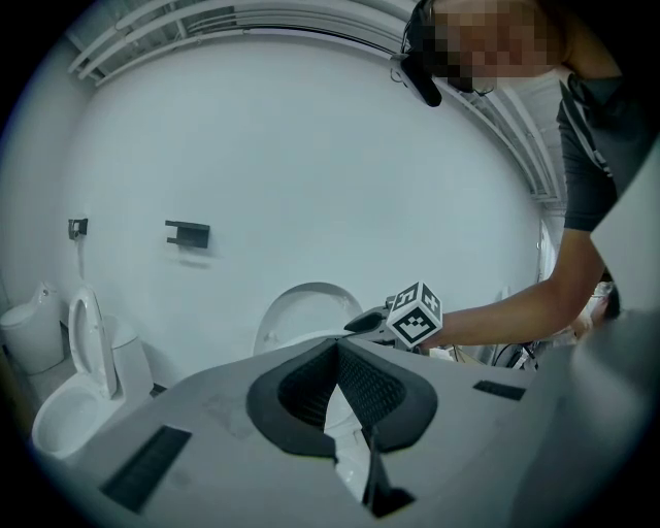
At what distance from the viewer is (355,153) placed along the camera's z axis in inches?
25.33

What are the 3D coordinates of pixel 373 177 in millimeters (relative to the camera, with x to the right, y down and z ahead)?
(200, -409, 678)

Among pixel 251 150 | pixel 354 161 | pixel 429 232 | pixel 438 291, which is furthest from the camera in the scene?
pixel 438 291

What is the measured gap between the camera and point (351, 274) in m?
0.703

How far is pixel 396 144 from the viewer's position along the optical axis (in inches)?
27.09

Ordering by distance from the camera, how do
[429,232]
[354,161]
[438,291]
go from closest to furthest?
[354,161]
[429,232]
[438,291]

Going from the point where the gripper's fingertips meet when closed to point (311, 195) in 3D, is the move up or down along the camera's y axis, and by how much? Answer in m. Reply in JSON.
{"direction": "up", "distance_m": 0.340}

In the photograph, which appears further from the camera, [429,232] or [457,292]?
[457,292]

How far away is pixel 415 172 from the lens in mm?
732

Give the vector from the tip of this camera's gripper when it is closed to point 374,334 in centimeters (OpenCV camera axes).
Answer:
(7.2, 8.0, 16.0)

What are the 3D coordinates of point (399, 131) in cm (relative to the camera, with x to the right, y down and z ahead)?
(38.2, -74.7, 68.4)

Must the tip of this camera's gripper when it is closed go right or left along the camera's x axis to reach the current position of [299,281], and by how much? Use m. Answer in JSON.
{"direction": "left", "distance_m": 0.146}

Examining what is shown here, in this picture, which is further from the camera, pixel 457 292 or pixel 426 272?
pixel 457 292

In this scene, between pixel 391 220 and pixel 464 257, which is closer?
pixel 391 220

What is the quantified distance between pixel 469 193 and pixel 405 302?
1.244 metres

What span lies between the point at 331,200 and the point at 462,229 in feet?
3.026

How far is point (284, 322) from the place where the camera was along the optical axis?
414 mm

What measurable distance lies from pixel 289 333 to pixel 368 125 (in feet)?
3.267

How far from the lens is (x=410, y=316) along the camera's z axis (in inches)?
8.40

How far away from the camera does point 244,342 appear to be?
24.20 inches

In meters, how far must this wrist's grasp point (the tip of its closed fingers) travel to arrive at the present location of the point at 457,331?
0.256

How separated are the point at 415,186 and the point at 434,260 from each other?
440 mm

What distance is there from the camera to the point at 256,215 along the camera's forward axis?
0.579 meters

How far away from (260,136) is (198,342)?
994 mm

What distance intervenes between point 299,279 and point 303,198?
0.344 m

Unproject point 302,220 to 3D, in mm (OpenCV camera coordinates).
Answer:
(-122, -178, 626)

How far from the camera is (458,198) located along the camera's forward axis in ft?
2.749
